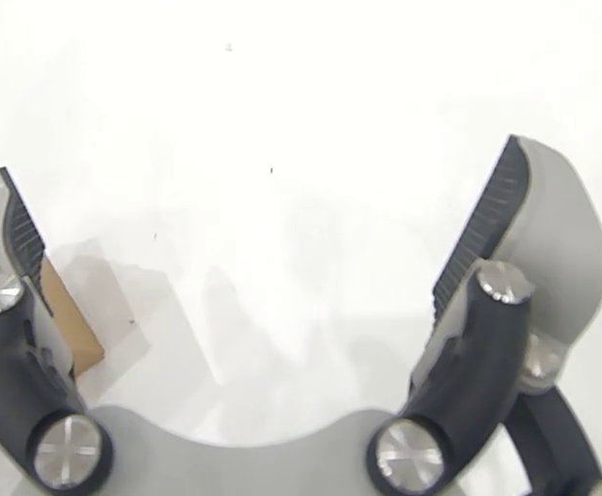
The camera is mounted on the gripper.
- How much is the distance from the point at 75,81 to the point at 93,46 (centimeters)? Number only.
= 3.6
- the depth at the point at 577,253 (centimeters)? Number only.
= 8.6
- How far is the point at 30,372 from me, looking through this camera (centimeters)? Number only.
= 7.2
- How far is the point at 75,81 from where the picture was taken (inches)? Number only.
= 13.1
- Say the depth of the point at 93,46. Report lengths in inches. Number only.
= 13.5
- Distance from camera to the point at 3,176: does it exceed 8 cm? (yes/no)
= Yes.
